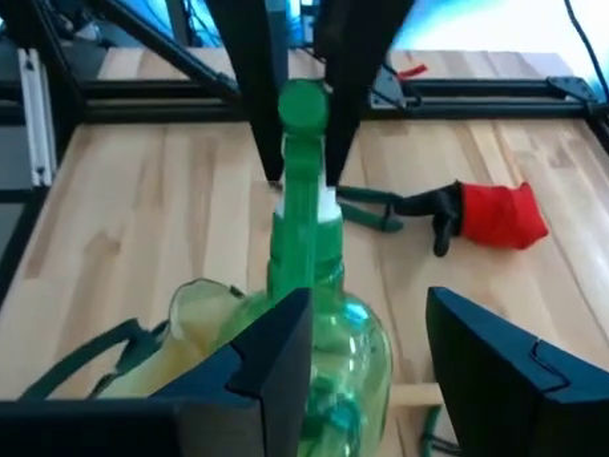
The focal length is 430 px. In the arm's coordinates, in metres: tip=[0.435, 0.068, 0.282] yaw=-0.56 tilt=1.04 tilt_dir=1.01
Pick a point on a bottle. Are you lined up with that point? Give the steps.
Bottle: at (353, 354)
Spot straight below the gripper: (365, 396)
Gap right in the image ≈ -0.004 m
Gap up in the image ≈ 0.013 m
Image right, in the arm's axes = (cos(yaw), sin(yaw)) = (cos(-0.56), sin(-0.56)) = (0.847, -0.531)
Image up, in the arm's axes = (-sin(yaw), cos(yaw)) = (0.531, 0.847)
Move = gap right · image right + gap up · image up = -0.004 · (0.847, -0.531) + 0.013 · (0.531, 0.847) = (0.004, 0.013) m
New position = tip + move = (0.435, 0.068) + (0.004, 0.013) = (0.439, 0.081) m
Distance to move = √(0.004² + 0.013²) = 0.014 m
Lined up (within 0.02 m)? 0.014 < 0.02, so yes
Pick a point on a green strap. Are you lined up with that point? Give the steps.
Green strap: at (140, 339)
Spot straight below the gripper: (365, 396)
Gap right in the image ≈ -0.132 m
Gap up in the image ≈ 0.064 m
Image right, in the arm's axes = (cos(yaw), sin(yaw)) = (cos(-0.56), sin(-0.56)) = (0.847, -0.531)
Image up, in the arm's axes = (-sin(yaw), cos(yaw)) = (0.531, 0.847)
Move = gap right · image right + gap up · image up = -0.132 · (0.847, -0.531) + 0.064 · (0.531, 0.847) = (-0.078, 0.124) m
New position = tip + move = (0.435, 0.068) + (-0.078, 0.124) = (0.357, 0.192) m
Distance to move = √((-0.078)² + 0.124²) = 0.146 m
Lined up (within 0.02 m)? 0.146 ≥ 0.02, so no
